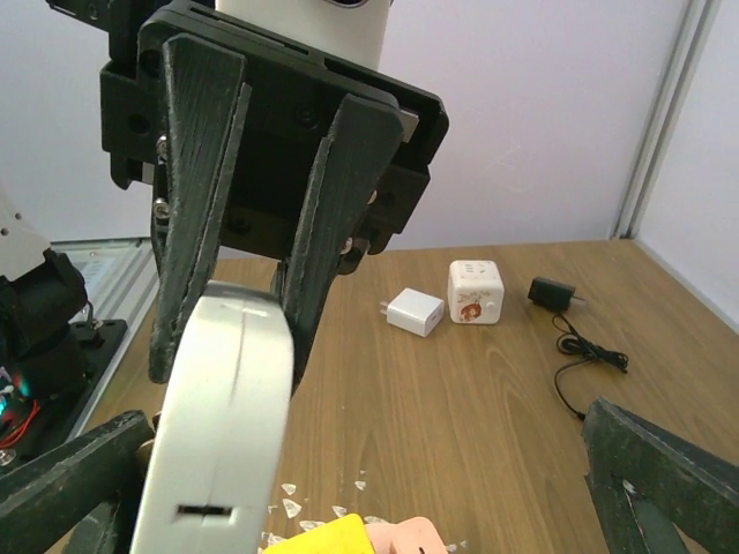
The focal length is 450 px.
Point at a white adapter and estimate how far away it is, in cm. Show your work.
Position in the image: (417, 312)
Edges: (390, 302), (439, 320)
Size in pixels = √((439 - 390)² + (320 - 302)²) = 52 px
Real size ≈ 6.1 cm
Depth = focal length · real size / size in pixels = 450 · 6.1 / 52 = 52.8 cm
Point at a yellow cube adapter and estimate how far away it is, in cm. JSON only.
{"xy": [342, 536], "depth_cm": 25.2}
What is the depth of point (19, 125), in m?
0.616
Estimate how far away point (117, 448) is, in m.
0.081
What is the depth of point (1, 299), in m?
0.354
